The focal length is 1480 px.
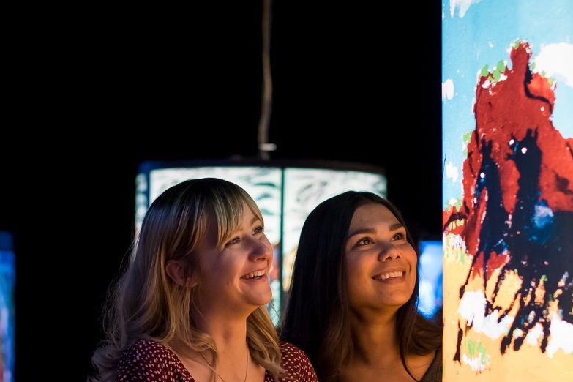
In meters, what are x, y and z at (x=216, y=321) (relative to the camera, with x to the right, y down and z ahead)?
(-0.13, 0.24, 2.74)

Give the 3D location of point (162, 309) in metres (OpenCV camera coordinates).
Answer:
(-0.23, 0.22, 2.71)

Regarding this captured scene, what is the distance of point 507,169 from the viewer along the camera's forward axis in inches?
75.9

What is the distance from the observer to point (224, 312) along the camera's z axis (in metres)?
2.73

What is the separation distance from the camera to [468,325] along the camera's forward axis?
199 cm

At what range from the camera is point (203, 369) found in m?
2.67

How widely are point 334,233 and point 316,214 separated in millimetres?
90

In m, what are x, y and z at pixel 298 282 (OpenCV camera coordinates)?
(0.03, 0.20, 3.23)

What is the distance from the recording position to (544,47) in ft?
6.18

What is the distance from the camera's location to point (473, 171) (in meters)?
2.00

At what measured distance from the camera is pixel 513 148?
1.92 m

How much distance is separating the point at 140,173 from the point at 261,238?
24.6ft

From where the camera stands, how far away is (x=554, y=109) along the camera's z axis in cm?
187

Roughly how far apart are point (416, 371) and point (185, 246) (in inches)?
27.6

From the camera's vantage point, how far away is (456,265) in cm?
207

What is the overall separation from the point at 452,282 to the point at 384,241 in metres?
1.04

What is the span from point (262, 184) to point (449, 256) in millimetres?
7671
